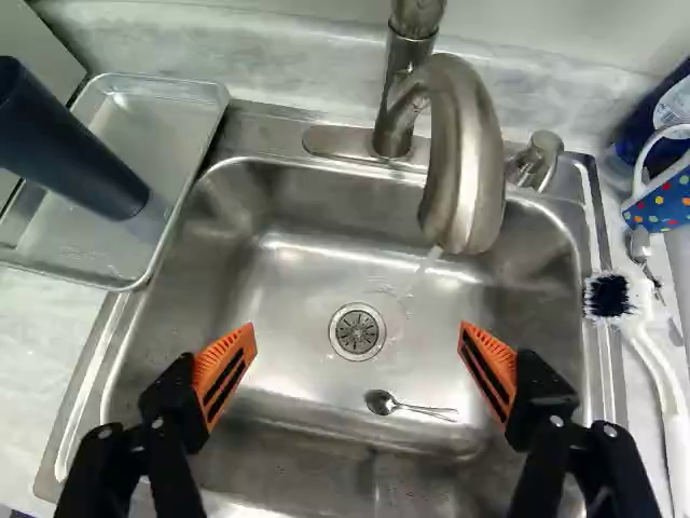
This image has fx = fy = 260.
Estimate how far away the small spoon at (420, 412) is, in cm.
45.6
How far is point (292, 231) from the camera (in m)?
0.53
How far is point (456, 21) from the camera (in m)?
0.31
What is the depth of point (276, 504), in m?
0.26
